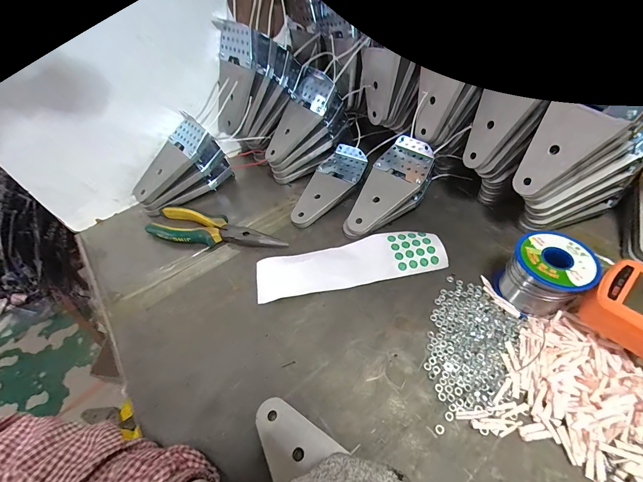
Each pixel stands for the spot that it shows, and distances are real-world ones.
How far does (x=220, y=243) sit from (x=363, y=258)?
0.190 meters

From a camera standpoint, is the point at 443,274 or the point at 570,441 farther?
the point at 443,274

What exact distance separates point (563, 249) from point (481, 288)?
8.2 centimetres

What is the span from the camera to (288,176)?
0.459m

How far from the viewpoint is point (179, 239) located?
0.392m

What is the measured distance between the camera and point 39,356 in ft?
3.880

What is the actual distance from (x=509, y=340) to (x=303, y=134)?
349 millimetres

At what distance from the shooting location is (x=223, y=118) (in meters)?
0.449

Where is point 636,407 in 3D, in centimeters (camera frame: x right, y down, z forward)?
(24.2, 12.8, 22.9)

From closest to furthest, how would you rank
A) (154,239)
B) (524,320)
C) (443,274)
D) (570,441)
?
1. (570,441)
2. (524,320)
3. (443,274)
4. (154,239)

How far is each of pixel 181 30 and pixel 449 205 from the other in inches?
20.44

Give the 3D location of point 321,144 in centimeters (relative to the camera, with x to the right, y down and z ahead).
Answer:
(0.0, -14.5, 44.8)

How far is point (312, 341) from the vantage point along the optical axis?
0.990ft

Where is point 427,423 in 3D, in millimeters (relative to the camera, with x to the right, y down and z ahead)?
(90, 154, 251)

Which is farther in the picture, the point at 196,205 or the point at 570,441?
the point at 196,205

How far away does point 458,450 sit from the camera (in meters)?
0.238

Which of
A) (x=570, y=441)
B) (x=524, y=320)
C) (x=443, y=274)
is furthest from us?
(x=443, y=274)

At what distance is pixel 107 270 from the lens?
38.6 centimetres

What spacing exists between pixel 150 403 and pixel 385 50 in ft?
1.473

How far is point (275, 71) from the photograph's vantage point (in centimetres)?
41.0

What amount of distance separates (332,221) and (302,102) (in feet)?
0.587

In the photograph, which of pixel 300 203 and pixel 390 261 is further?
pixel 300 203

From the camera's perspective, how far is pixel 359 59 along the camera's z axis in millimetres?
399
